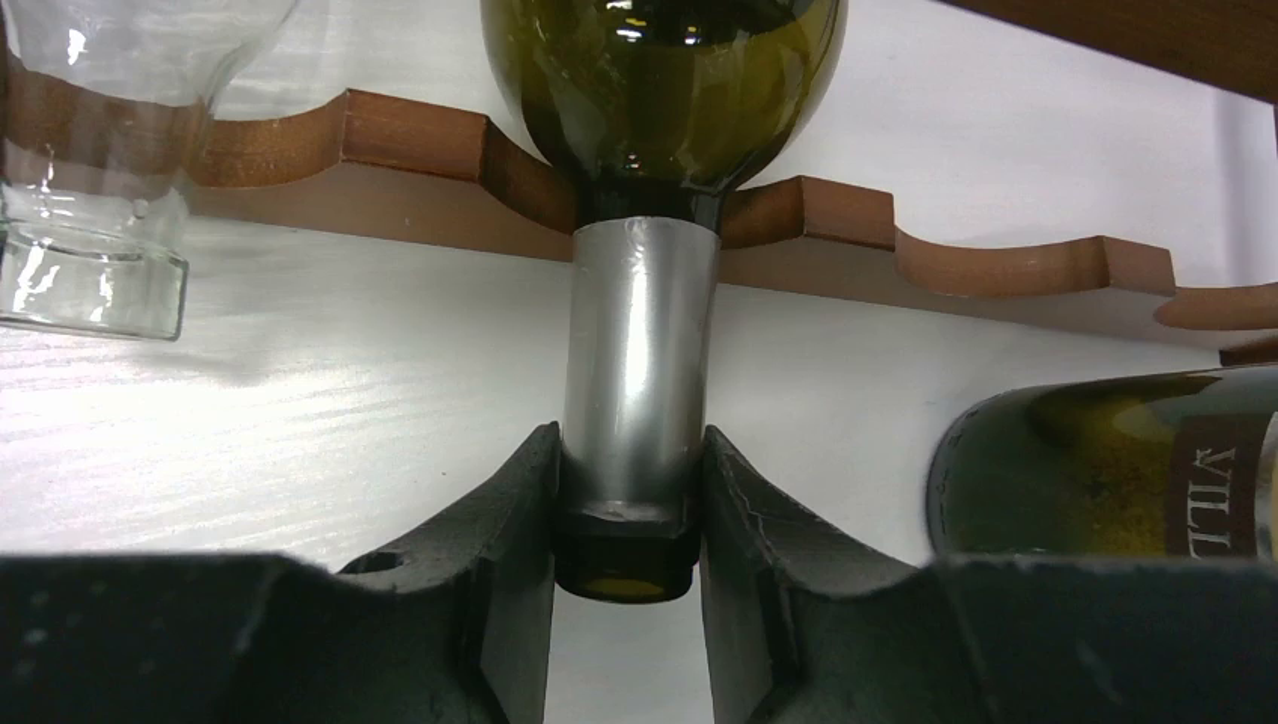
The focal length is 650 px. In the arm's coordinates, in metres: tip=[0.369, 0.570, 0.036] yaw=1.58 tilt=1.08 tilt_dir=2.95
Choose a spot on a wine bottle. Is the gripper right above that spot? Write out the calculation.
Wine bottle: pixel (1115, 466)
Going straight down, the gripper lands at: (629, 437)
Offset right in the image ≈ 0.101 m
Offset up in the image ≈ -0.007 m
Image right, in the arm's axes = (cos(yaw), sin(yaw)) = (cos(1.58), sin(1.58)) = (-0.009, 1.000)
Image up, in the arm's axes = (-sin(yaw), cos(yaw)) = (-1.000, -0.009)
Move = offset right × image right + offset up × image up = 0.101 × (-0.009, 1.000) + (-0.007) × (-1.000, -0.009) = (0.006, 0.101) m
Goal = tip + move = (0.369, 0.570) + (0.006, 0.101) = (0.375, 0.671) m
Distance to move = √(0.006² + 0.101²) = 0.101 m
Lined up (within 0.02 m)? 0.101 ≥ 0.02, so no
